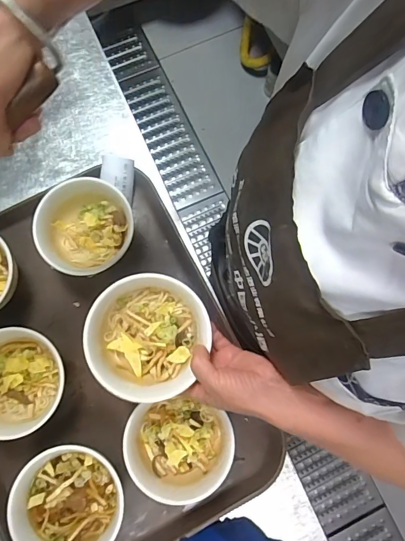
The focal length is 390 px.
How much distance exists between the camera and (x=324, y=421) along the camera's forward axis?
0.371 meters

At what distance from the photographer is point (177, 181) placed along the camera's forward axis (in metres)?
1.538

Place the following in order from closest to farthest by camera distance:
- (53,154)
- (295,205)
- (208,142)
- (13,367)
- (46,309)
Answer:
(295,205) → (13,367) → (46,309) → (53,154) → (208,142)

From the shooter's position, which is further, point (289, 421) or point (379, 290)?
point (289, 421)

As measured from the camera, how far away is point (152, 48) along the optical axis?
1604mm

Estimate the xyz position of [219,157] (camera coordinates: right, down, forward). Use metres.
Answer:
(0.069, -0.447, 1.558)

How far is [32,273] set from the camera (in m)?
0.574

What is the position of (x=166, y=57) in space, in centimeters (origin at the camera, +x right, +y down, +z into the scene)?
(-14.8, -87.9, 162.2)

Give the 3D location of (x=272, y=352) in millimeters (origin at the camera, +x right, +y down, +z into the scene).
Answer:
(68, 80, 381)

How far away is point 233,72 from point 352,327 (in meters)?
1.628

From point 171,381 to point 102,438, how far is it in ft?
0.599

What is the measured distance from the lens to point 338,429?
36.8 cm

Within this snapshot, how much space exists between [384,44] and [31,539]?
22.29 inches

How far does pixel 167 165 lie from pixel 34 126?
129.2 centimetres

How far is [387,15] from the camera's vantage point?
221 mm

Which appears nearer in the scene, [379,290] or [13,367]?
[379,290]

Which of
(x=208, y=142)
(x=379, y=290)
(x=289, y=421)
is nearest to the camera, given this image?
(x=379, y=290)

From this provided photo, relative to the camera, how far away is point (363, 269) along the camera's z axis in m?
0.250

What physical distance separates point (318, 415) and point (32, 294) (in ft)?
1.382

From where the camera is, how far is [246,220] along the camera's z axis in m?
0.346

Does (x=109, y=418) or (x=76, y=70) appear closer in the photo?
(x=109, y=418)

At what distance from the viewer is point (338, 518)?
1.270 m

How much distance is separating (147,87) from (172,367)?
1476mm
